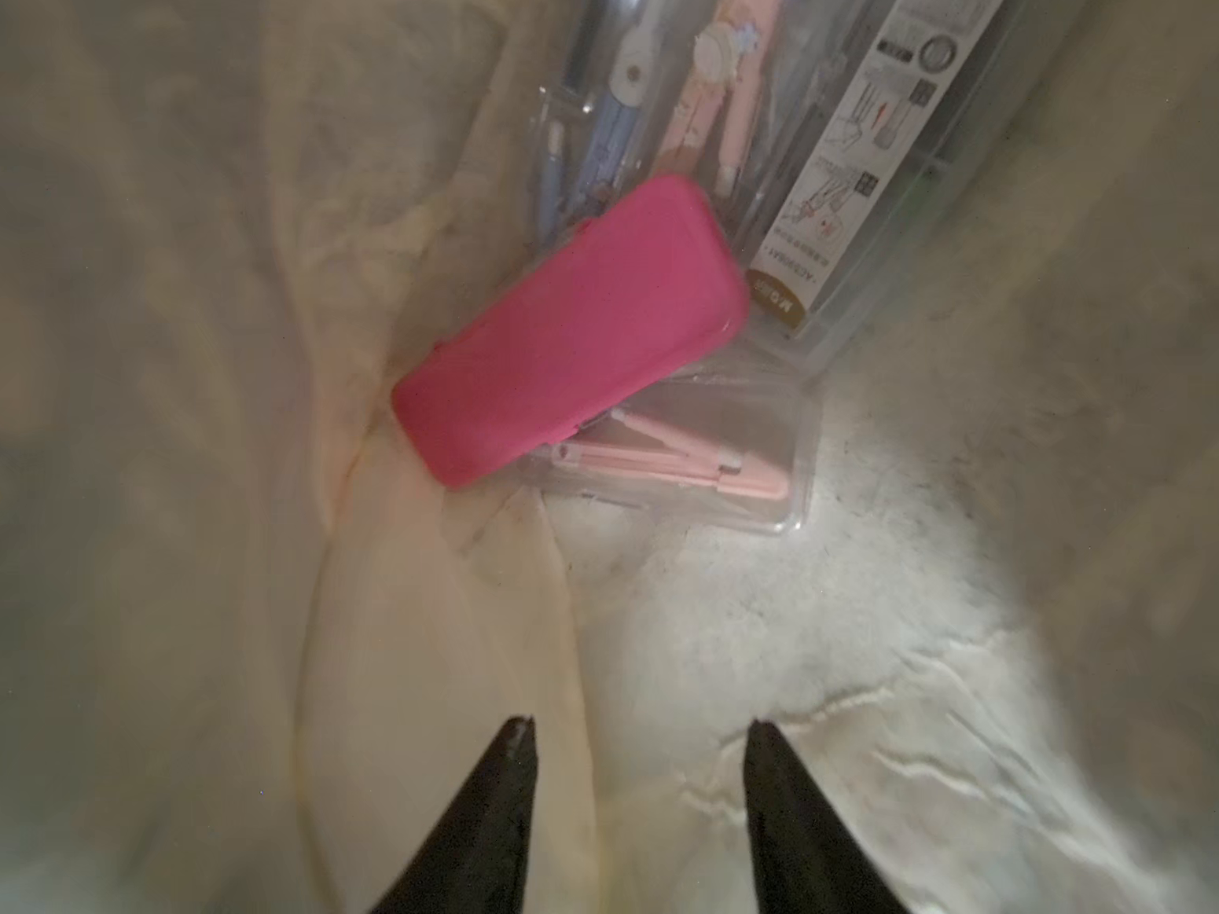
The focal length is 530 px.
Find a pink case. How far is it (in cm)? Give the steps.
Location: (634, 299)
Opposite edges: (530, 273), (609, 406)
Size in pixels = sqrt((609 - 530)^2 + (406 - 273)^2) = 155 px
Physical size: about 4.8 cm
Distance from the camera = focal length * physical size / size in pixels = 530 * 4.8 / 155 = 16.4 cm
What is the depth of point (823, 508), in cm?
17.4
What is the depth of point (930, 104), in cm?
14.1
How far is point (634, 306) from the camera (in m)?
0.16
